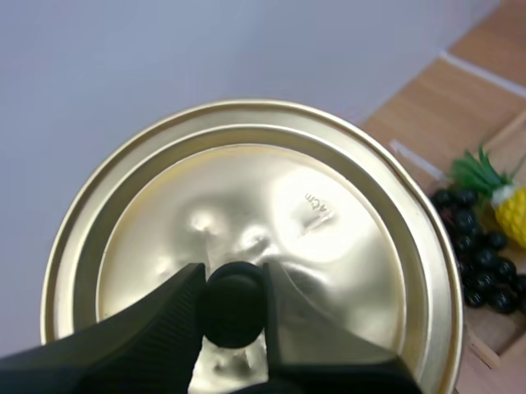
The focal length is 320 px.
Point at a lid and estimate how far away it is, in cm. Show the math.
Position in the image: (255, 180)
Edges: (69, 210), (453, 259)
Size in pixels = √((453 − 69)² + (259 − 210)²) = 387 px
Actual size ≈ 17.0 cm
Depth = focal length × actual size ÷ size in pixels = 320 × 17.0 ÷ 387 = 14.1 cm
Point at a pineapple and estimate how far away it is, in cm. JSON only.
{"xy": [470, 172], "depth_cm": 31.7}
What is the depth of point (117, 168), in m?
0.152
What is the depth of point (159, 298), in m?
0.093
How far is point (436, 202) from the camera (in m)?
0.310
